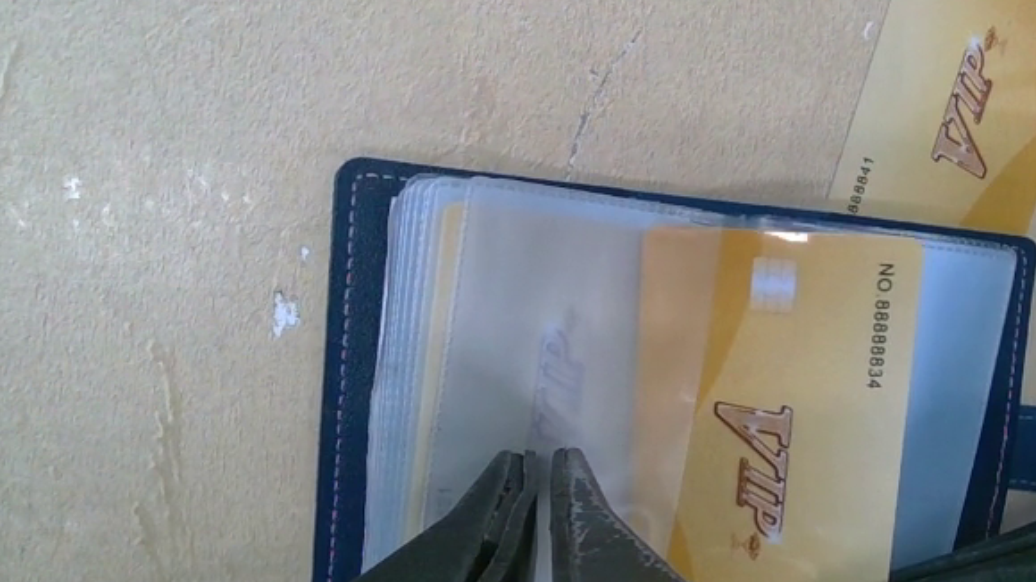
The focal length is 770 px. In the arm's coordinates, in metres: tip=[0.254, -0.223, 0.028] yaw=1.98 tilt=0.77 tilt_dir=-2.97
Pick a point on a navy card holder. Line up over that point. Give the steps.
Navy card holder: pixel (350, 349)
Where the gripper would land: (528, 446)
Gap right in the picture ≈ -0.037 m
Gap up in the picture ≈ 0.021 m
Picture right, in the arm's axes = (cos(yaw), sin(yaw)) = (cos(1.98), sin(1.98)) = (-0.398, 0.917)
Picture up, in the arm's axes = (-sin(yaw), cos(yaw)) = (-0.917, -0.398)
Move = gap right × picture right + gap up × picture up = -0.037 × (-0.398, 0.917) + 0.021 × (-0.917, -0.398) = (-0.005, -0.042) m
Target = tip + move = (0.254, -0.223) + (-0.005, -0.042) = (0.249, -0.265) m
Distance to move = √((-0.005)² + (-0.042)²) = 0.042 m
Lined up already (within 0.02 m)? 0.042 ≥ 0.02, so no
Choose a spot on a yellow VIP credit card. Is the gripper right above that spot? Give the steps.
Yellow VIP credit card: pixel (770, 404)
Where the gripper would land: (528, 446)
Gap right in the picture ≈ 0.043 m
Gap up in the picture ≈ 0.012 m
Picture right, in the arm's axes = (cos(yaw), sin(yaw)) = (cos(1.98), sin(1.98)) = (-0.398, 0.917)
Picture up, in the arm's axes = (-sin(yaw), cos(yaw)) = (-0.917, -0.398)
Move = gap right × picture right + gap up × picture up = 0.043 × (-0.398, 0.917) + 0.012 × (-0.917, -0.398) = (-0.028, 0.035) m
Target = tip + move = (0.254, -0.223) + (-0.028, 0.035) = (0.226, -0.188) m
Distance to move = √((-0.028)² + 0.035²) = 0.045 m
Lined up (within 0.02 m)? 0.045 ≥ 0.02, so no
